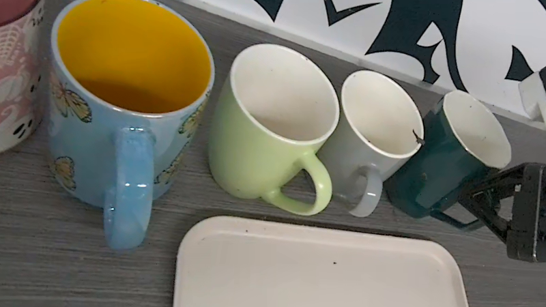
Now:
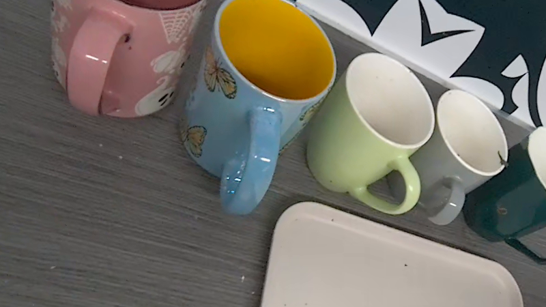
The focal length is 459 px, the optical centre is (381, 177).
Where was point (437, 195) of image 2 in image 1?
[356, 185]
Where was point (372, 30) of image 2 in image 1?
[272, 16]
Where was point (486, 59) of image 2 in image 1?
[398, 31]
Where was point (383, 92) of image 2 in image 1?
[282, 84]
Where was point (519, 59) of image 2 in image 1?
[432, 26]
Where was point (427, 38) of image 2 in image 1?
[333, 17]
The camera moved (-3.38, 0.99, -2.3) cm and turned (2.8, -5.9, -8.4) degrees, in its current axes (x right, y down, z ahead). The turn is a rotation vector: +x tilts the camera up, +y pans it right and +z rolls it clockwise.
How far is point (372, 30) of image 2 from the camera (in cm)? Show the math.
In image 1: (272, 16)
Lens distortion: small, but non-square pixels can throw off triangulation
Depth by eye ≈ 57.0 cm
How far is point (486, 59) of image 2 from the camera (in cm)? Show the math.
In image 1: (398, 31)
Lens distortion: small, but non-square pixels can throw off triangulation
Depth by eye ≈ 60.4 cm
